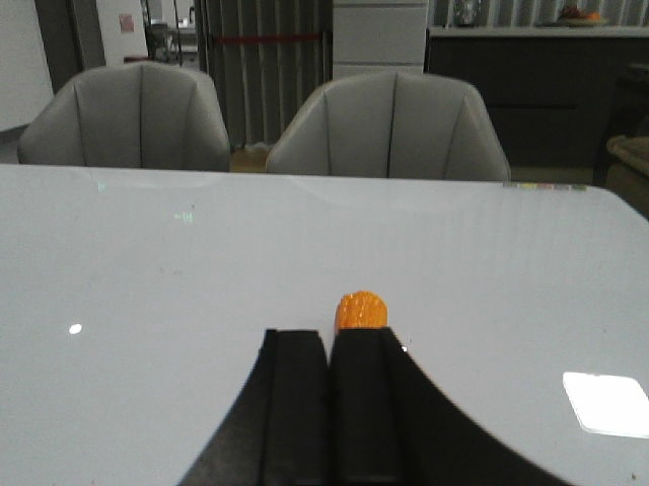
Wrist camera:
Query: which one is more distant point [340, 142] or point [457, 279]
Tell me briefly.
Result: Point [340, 142].
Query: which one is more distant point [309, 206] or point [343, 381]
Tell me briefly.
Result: Point [309, 206].
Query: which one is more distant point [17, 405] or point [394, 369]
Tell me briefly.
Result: Point [17, 405].
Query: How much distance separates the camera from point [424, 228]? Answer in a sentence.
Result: It's 0.693 metres away.
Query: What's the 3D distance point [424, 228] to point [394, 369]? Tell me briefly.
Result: Straight line: 0.608 metres.
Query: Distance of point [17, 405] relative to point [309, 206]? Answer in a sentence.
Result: I get 0.481 metres.
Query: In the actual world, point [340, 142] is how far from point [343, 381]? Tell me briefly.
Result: Straight line: 0.983 metres.
